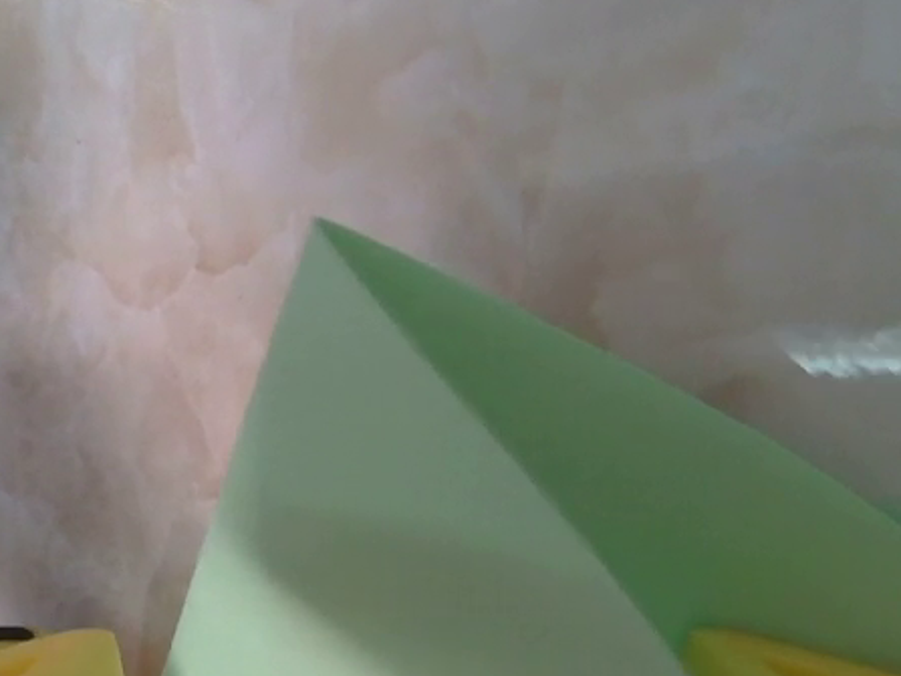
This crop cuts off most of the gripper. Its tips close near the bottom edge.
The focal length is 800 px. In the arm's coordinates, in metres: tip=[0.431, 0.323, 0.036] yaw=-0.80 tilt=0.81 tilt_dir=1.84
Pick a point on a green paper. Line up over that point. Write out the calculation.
Green paper: at (412, 662)
Spot straight below the gripper: (403, 667)
Error right in the picture ~ 0.006 m
Error up in the picture ~ 0.005 m
Picture right, in the arm's axes = (cos(yaw), sin(yaw)) = (cos(-0.80), sin(-0.80)) = (0.697, -0.717)
Picture up, in the arm's axes = (-sin(yaw), cos(yaw)) = (0.717, 0.697)
Move = error right * picture right + error up * picture up = 0.006 * (0.697, -0.717) + 0.005 * (0.717, 0.697) = (0.008, -0.001) m
New position = tip + move = (0.431, 0.323) + (0.008, -0.001) = (0.439, 0.322) m
Distance to move = sqrt(0.008**2 + (-0.001)**2) = 0.008 m
Lined up before moving (within 0.02 m)? 0.008 < 0.02, so yes
